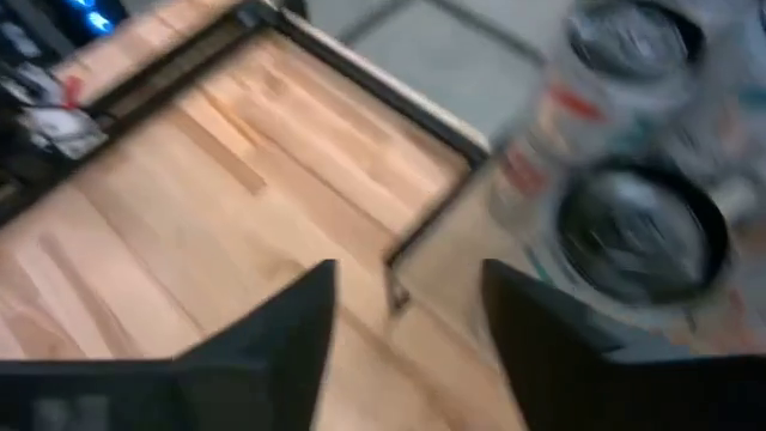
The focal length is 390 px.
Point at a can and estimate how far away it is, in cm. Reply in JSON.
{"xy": [618, 87], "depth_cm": 15.0}
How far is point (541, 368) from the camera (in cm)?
7.6
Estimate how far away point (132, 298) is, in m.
0.43
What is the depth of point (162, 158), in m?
0.50
